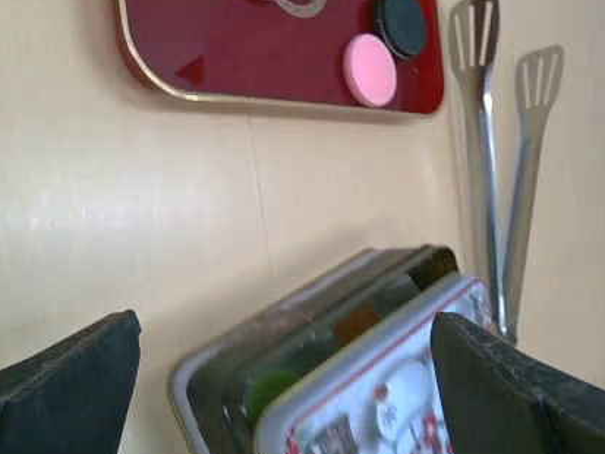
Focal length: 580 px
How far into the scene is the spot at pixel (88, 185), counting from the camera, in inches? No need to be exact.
I'd estimate 10 in.
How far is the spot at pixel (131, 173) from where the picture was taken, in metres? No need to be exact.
0.26 m.
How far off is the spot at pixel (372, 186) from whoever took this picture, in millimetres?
The camera is 369 mm from the spot at pixel (372, 186).
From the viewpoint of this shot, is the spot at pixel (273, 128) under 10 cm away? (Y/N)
N
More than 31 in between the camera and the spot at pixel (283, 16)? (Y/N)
N
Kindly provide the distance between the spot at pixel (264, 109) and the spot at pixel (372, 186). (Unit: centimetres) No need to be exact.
Best guess: 9 cm.
